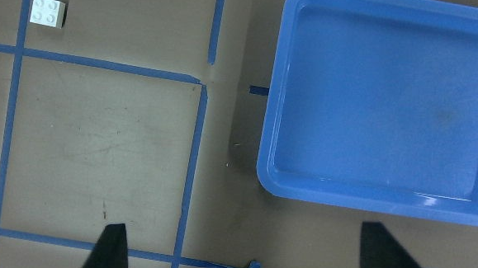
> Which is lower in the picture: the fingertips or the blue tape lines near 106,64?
the fingertips
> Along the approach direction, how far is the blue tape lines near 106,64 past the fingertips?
33.6cm
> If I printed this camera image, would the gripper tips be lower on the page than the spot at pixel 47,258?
no
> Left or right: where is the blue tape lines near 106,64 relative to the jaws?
left
